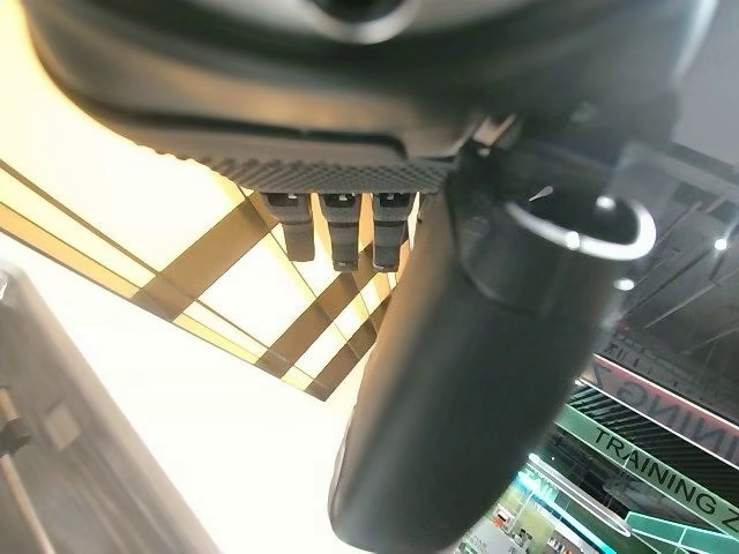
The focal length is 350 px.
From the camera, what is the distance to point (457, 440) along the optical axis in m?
0.061

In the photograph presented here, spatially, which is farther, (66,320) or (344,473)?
(66,320)

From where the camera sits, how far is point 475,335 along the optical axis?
53 mm

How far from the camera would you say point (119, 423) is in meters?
0.322

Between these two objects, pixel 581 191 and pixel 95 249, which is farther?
pixel 95 249

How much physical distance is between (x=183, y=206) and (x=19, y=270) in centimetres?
32.5

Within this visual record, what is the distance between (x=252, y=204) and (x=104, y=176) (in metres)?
0.285

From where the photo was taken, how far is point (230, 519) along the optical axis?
0.315 meters

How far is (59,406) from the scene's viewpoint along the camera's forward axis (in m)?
0.316

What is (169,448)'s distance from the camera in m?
0.340

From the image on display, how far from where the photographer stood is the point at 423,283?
0.190ft

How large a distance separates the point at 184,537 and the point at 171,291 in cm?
61.1

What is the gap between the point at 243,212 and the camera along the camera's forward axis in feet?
2.641

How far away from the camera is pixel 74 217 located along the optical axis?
563 millimetres

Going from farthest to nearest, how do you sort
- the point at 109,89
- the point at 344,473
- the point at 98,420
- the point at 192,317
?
the point at 192,317 > the point at 98,420 > the point at 344,473 > the point at 109,89

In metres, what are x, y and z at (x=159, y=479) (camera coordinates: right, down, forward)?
(-0.189, 0.157, 0.298)

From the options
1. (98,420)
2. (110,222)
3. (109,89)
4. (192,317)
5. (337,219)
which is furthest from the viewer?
(192,317)

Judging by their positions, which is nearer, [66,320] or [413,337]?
[413,337]

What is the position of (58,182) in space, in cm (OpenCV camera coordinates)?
(-48.6, -16.3, 52.5)

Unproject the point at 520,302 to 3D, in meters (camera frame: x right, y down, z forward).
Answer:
(0.019, 0.002, 0.050)

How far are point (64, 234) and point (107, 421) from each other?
1.360 ft

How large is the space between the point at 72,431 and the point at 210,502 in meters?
0.134

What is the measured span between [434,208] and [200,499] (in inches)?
14.04
